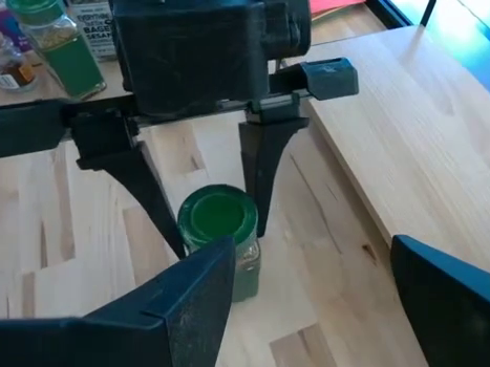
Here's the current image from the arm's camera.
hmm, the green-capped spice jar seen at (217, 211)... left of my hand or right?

Left

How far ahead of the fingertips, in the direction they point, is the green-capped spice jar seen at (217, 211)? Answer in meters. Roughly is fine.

0.08 m

